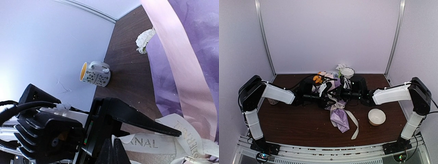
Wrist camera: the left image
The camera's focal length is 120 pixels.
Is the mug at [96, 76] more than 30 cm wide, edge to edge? no
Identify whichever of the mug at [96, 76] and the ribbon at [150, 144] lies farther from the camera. I'd go with the mug.
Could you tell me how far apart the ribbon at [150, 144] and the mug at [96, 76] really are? I'd say 40.0 cm.
